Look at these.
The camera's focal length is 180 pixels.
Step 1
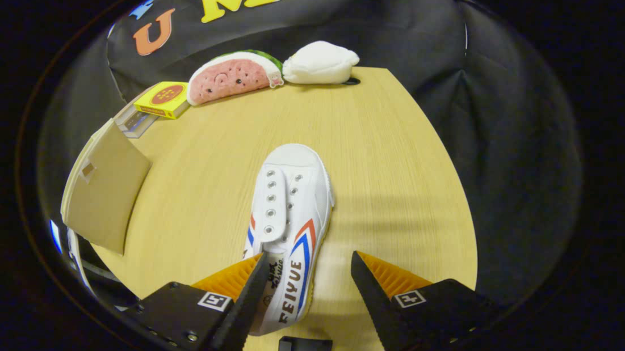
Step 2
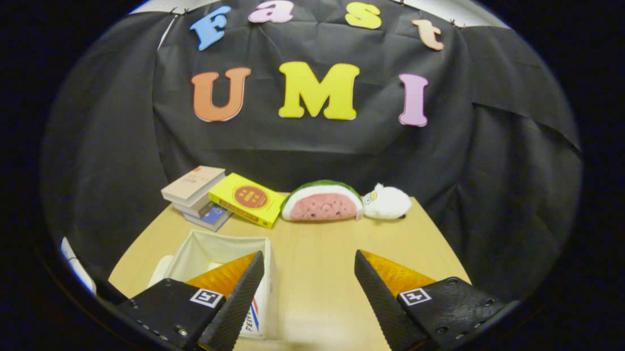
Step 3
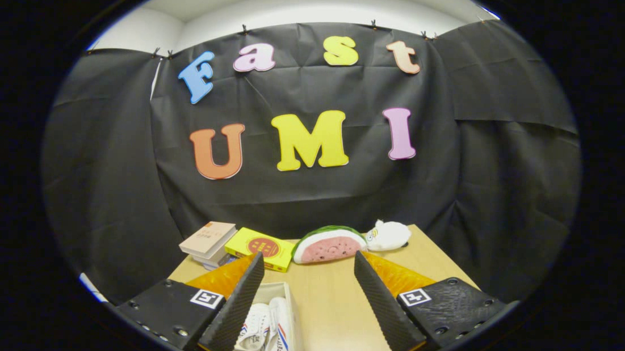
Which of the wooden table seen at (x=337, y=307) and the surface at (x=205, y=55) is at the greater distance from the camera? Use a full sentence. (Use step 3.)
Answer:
Comparing how far the wooden table seen at (x=337, y=307) and the surface at (x=205, y=55) are from the camera, the farther is the surface at (x=205, y=55).
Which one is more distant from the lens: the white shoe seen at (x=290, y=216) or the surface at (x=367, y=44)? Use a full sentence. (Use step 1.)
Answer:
Of the two, the white shoe seen at (x=290, y=216) and the surface at (x=367, y=44), the farther is the surface at (x=367, y=44).
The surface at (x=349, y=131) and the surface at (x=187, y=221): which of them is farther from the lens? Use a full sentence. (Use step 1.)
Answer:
Comparing the surface at (x=187, y=221) and the surface at (x=349, y=131), the more distant object is the surface at (x=349, y=131).
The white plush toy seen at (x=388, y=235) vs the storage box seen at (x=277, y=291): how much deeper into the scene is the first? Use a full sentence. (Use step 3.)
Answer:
The front-to-back separation from the storage box seen at (x=277, y=291) back to the white plush toy seen at (x=388, y=235) is 27.9 centimetres.
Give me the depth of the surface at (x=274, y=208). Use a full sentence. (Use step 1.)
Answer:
Along the camera's viewing axis, the surface at (x=274, y=208) is 15.8 centimetres out.
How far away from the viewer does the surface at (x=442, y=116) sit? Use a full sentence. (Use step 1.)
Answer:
The range from the camera to the surface at (x=442, y=116) is 65.3 centimetres.
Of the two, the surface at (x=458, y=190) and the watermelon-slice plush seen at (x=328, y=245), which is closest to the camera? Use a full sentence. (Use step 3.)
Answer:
Of the surface at (x=458, y=190) and the watermelon-slice plush seen at (x=328, y=245), the lower depth value goes to the watermelon-slice plush seen at (x=328, y=245).
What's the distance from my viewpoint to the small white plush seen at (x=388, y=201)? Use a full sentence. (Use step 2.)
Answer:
From where the picture was taken, the small white plush seen at (x=388, y=201) is about 62.2 centimetres away.
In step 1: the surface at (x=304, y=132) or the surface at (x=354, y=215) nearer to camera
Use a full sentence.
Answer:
Looking at the surface at (x=304, y=132) and the surface at (x=354, y=215), what sits nearer the lens is the surface at (x=354, y=215).
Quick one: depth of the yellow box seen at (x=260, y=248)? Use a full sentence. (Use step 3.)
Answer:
The yellow box seen at (x=260, y=248) is at a depth of 65.6 centimetres.
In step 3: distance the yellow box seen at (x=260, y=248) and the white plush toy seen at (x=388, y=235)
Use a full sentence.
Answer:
As the crow flies, the yellow box seen at (x=260, y=248) to the white plush toy seen at (x=388, y=235) is 51.0 centimetres.
